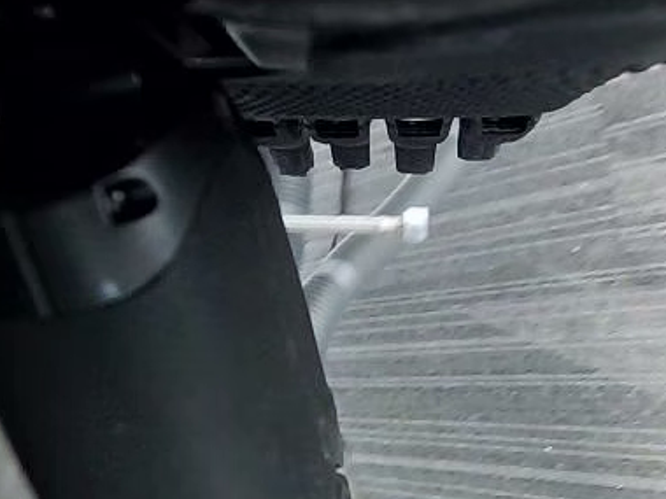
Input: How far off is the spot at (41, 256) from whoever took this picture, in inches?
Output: The depth is 1.8 in.
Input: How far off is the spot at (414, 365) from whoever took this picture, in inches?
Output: The depth is 28.2 in.
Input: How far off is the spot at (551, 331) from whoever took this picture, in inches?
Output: The depth is 23.4 in.
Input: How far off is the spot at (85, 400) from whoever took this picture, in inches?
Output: The depth is 2.0 in.
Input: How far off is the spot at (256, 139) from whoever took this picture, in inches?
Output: The depth is 3.8 in.
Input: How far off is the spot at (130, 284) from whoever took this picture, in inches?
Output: The depth is 1.9 in.
